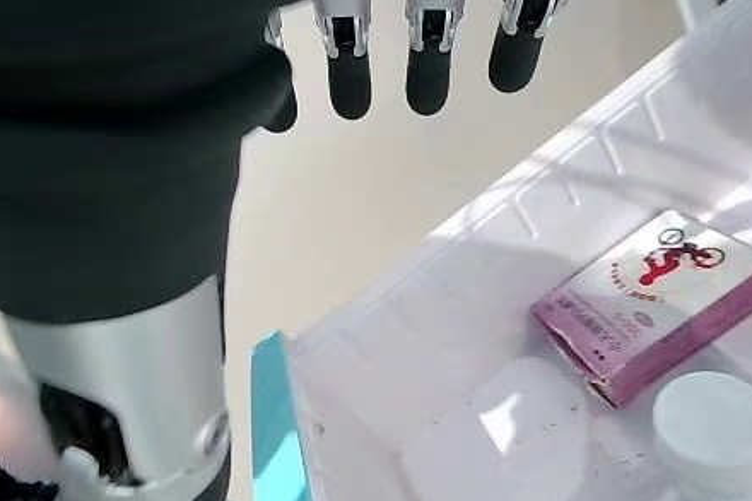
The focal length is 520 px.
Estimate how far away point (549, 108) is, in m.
0.592
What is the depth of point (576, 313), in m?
0.305
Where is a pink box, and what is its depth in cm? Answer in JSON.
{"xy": [657, 303], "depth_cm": 28.1}
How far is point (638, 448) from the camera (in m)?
0.253
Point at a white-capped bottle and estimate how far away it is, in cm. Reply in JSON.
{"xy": [732, 450], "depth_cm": 17.4}
